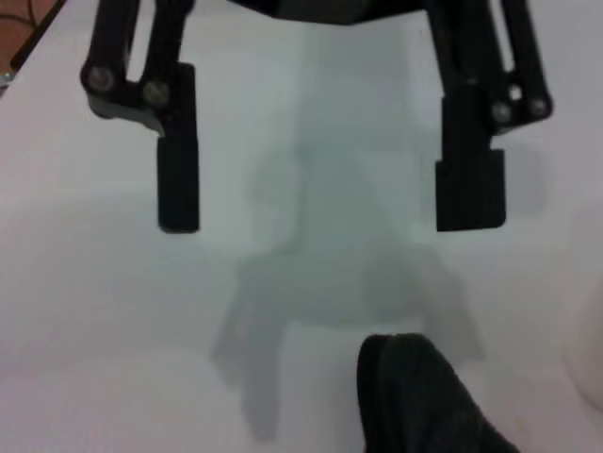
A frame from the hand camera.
foreground pick, the surface at (110, 147) vs the surface at (144, 273):
the surface at (144, 273)
depth to the surface at (587, 258):
278 millimeters
the surface at (350, 283) depth:
247 millimeters
